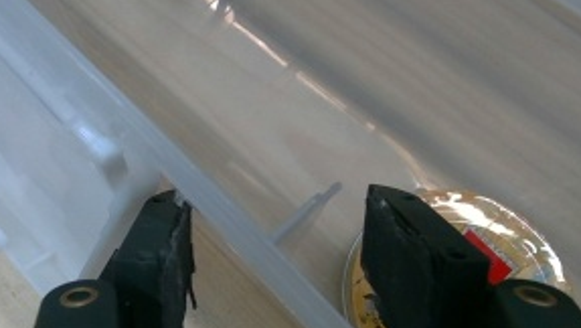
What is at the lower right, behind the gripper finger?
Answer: It's a shiny, round, gold-coloured object with a red patch.
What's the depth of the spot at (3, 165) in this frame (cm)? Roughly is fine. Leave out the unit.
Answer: 16
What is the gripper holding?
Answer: Nothing clearly in its grip.
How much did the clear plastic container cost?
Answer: Can't tell from the photo.
